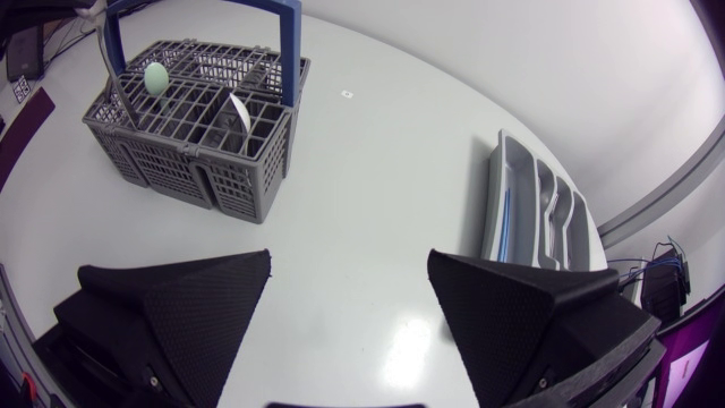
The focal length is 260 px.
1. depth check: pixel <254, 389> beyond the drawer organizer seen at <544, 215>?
no
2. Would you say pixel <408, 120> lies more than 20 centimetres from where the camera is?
yes
